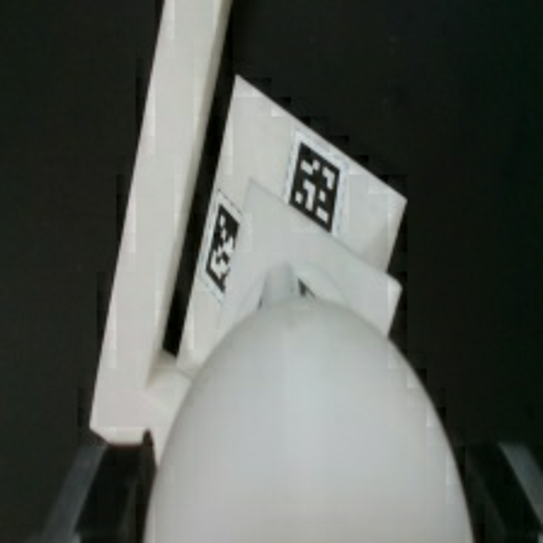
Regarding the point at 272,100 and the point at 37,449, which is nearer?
the point at 272,100

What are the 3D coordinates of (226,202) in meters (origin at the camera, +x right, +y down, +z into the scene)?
(-0.023, -0.017, 0.180)

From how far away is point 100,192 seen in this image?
187mm

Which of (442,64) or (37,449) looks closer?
(442,64)

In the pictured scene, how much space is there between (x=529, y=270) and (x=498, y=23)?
0.07m

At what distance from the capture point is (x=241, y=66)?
0.18 metres

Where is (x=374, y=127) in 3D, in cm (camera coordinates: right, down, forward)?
(4.8, -3.8, 18.6)

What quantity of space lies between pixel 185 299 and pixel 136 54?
70mm

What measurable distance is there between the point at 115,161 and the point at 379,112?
128mm

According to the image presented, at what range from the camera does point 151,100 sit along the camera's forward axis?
0.505 feet

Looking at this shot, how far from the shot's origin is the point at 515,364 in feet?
0.67

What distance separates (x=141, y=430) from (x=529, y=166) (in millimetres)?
200

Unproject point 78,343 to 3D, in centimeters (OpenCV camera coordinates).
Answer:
(-10.1, 2.2, 19.8)

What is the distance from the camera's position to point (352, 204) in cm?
17.7

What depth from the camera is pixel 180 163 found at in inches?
6.23

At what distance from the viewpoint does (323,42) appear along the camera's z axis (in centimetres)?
18.0

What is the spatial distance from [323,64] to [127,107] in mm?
94

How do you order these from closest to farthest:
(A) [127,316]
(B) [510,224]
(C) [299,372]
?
(C) [299,372], (A) [127,316], (B) [510,224]

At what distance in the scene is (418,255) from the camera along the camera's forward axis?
19.4cm

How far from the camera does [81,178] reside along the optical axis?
186 millimetres

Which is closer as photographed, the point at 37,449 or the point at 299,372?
the point at 299,372

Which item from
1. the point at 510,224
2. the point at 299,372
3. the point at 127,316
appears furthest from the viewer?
the point at 510,224

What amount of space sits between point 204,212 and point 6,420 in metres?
0.12
